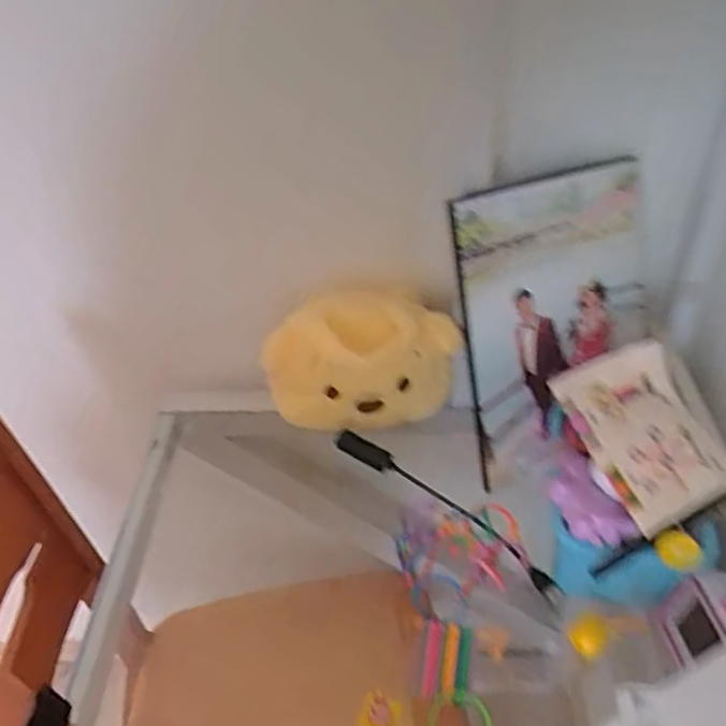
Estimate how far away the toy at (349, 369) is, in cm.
69.3
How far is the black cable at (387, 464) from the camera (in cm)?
65.8
